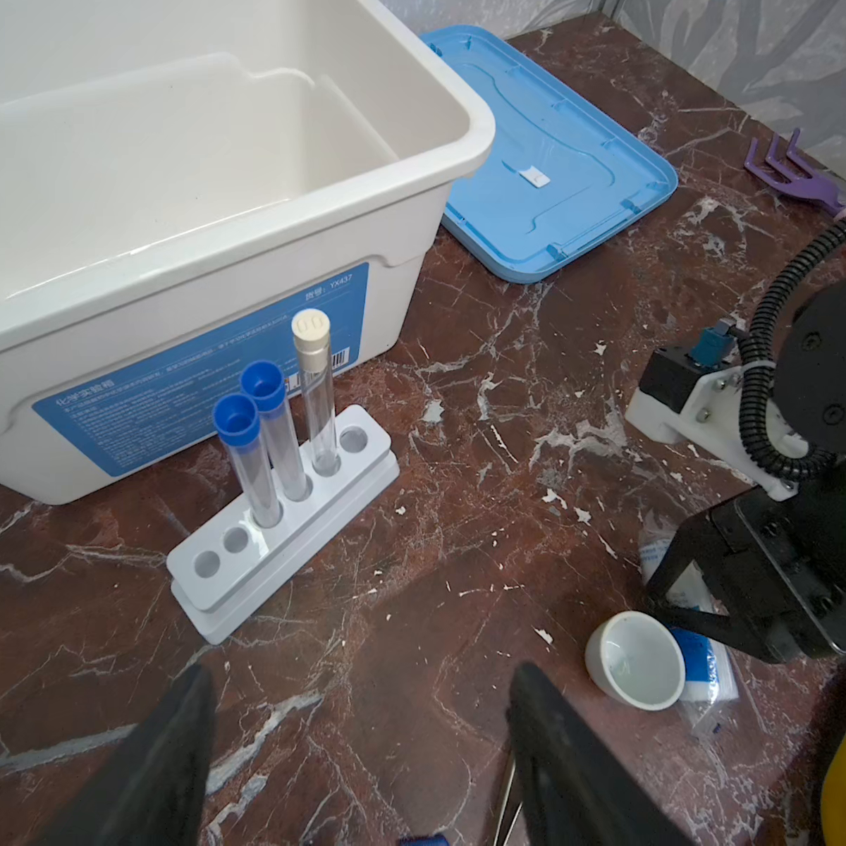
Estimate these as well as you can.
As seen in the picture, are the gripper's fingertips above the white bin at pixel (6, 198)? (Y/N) N.
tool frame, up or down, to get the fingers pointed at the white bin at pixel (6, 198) Up.
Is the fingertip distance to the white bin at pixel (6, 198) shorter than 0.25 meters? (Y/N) N.
